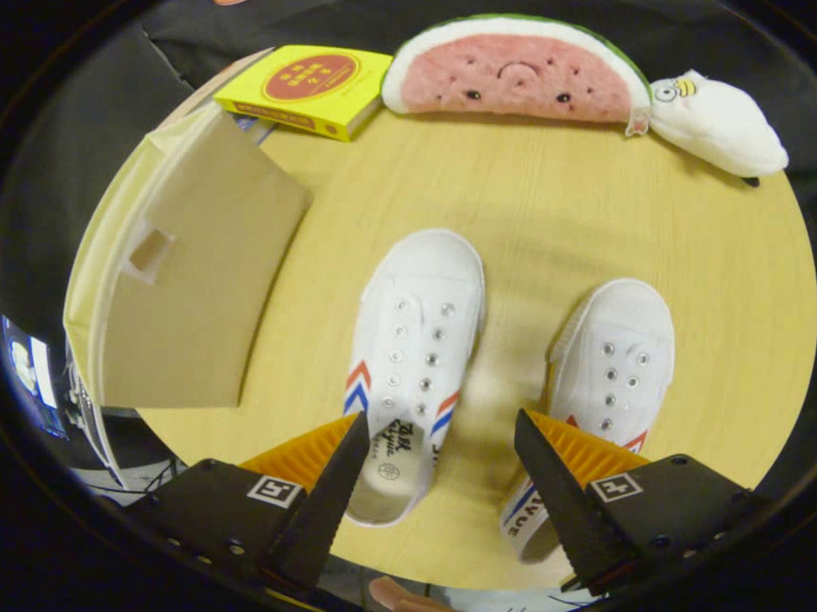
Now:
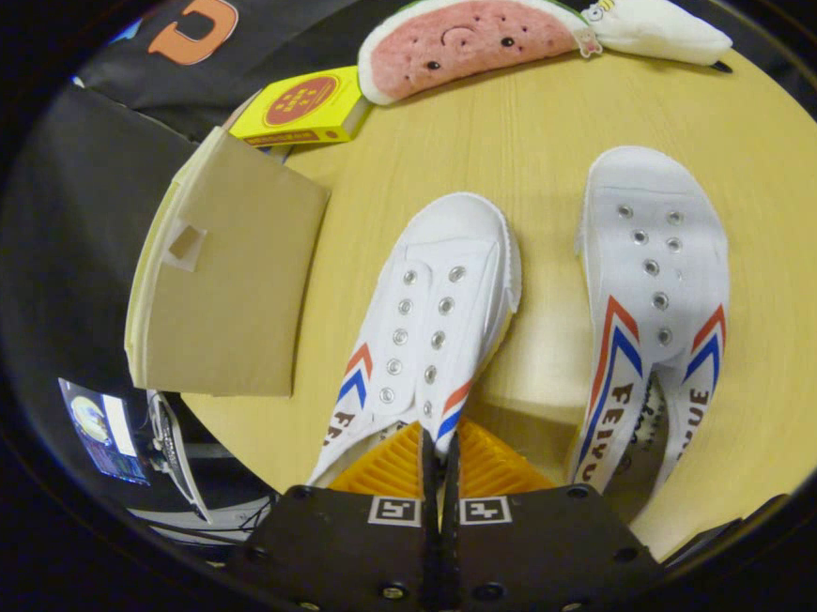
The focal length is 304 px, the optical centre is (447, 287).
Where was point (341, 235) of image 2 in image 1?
[315, 256]
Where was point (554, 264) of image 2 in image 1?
[524, 351]
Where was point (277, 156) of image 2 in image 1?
[260, 129]
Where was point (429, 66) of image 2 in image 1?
[469, 94]
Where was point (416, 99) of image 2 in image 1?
[434, 118]
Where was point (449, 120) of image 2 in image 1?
[463, 158]
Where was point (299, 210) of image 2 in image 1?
[276, 217]
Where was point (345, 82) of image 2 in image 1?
[364, 70]
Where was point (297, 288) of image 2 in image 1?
[258, 303]
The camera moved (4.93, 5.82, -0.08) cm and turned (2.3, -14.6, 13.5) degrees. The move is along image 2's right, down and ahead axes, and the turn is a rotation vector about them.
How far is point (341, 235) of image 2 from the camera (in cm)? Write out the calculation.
Match in image 1: (315, 256)
Lens distortion: too large to triangulate
Estimated depth: about 28.2 cm
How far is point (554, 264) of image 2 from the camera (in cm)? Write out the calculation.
Match in image 1: (524, 351)
Lens distortion: too large to triangulate
Estimated depth: about 18.7 cm
